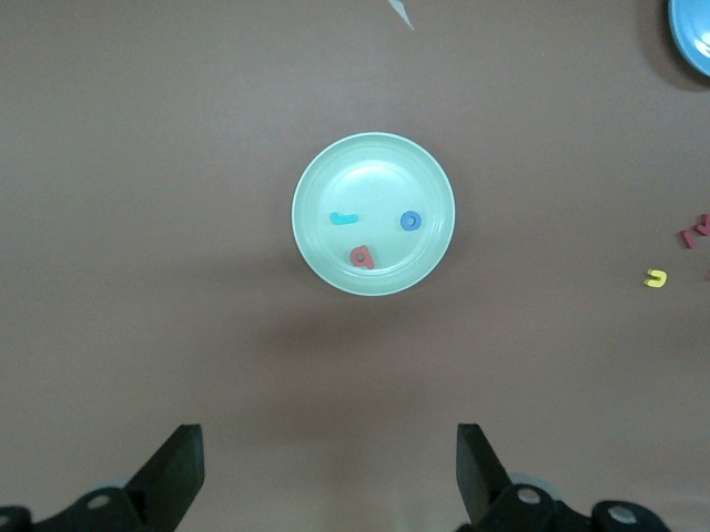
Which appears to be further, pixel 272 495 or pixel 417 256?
pixel 272 495

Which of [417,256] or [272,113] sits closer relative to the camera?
[272,113]

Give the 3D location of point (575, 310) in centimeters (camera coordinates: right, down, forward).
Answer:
(30.1, 5.6, 59.4)

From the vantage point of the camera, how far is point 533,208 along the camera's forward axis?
0.56 metres

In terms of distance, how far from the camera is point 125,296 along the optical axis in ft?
1.79

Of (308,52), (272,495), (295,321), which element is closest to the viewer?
(308,52)

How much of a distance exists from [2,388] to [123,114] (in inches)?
15.51

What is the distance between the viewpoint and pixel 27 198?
51.1 centimetres

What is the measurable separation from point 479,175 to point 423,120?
3.93 inches

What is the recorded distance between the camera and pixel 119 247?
53.1 centimetres

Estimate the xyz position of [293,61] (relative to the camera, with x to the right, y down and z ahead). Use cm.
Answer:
(-7.6, -24.4, 49.8)

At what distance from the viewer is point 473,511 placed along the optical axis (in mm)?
129

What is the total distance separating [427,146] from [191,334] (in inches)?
15.24

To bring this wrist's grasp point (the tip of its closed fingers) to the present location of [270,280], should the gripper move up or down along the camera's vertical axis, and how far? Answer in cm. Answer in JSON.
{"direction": "up", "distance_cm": 4.9}

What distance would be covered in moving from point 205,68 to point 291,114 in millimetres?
109

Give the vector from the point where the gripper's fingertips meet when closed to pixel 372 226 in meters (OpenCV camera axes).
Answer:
(0.028, -0.118, 0.379)

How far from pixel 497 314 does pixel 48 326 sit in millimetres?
590

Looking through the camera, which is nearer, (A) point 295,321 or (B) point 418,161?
(B) point 418,161

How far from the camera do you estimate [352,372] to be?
59.1 centimetres

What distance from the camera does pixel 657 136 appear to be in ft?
1.80

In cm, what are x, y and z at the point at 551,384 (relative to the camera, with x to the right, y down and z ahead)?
(27.9, 16.3, 61.7)

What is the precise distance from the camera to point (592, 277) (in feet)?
1.92

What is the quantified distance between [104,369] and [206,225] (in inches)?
9.48

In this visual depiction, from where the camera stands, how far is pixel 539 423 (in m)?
0.63

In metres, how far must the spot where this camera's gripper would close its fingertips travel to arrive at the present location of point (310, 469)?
0.51

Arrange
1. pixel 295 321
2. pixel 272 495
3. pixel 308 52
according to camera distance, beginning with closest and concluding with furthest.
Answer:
pixel 308 52 → pixel 295 321 → pixel 272 495

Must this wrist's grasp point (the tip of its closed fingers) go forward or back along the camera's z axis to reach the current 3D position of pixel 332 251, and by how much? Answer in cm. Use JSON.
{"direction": "forward", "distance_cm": 37.9}
